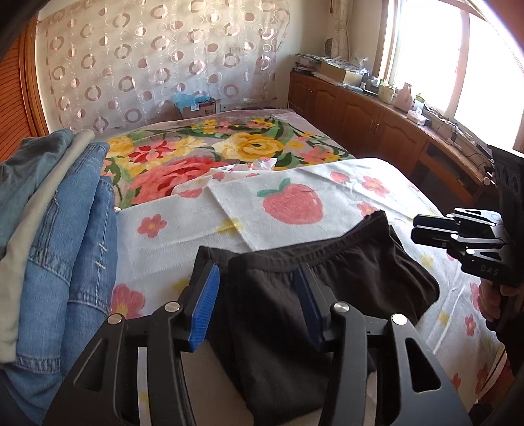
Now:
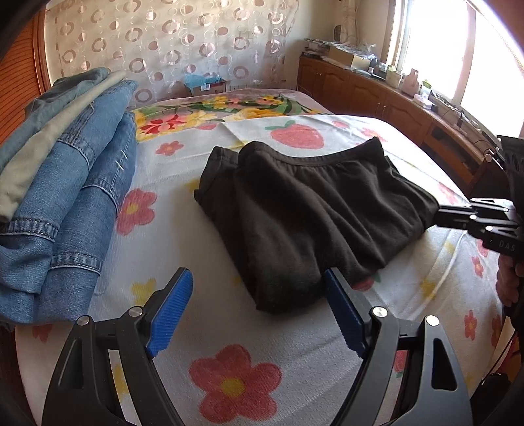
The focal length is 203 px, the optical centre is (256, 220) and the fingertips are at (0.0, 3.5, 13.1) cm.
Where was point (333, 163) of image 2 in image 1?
[334, 255]
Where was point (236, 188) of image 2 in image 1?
[229, 310]
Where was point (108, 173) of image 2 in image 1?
[90, 282]
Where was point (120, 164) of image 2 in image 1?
[100, 263]
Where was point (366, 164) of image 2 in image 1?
[369, 251]
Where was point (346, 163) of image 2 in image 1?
[347, 255]
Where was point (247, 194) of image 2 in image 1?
[241, 327]
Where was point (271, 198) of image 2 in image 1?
[266, 326]
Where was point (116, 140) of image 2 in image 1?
[91, 229]
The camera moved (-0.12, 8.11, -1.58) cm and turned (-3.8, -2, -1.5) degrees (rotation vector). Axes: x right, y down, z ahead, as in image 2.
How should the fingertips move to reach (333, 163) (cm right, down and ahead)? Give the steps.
Same point in image 1: (334, 255)
Lens distortion: too large to triangulate
Depth by eye ≈ 18.7 cm
Right of the camera ≈ 7.7 cm
Down from the camera ≈ -5.7 cm
From the fingertips = (right, down, depth) - fingertips = (7.7, -5.7, 18.7) - (0.0, 3.5, 13.1) = (7.7, -9.2, 5.6) cm
Between the fingers? no
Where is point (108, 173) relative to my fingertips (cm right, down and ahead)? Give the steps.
Same point in image 1: (90, 282)
Lens distortion: too large to triangulate
Depth by eye ≈ 14.3 cm
Right of the camera ≈ -13.3 cm
Down from the camera ≈ -4.2 cm
From the fingertips = (right, down, depth) - fingertips = (-13.3, -4.2, 14.3) - (0.0, 3.5, 13.1) = (-13.3, -7.7, 1.2) cm
Between the fingers? no
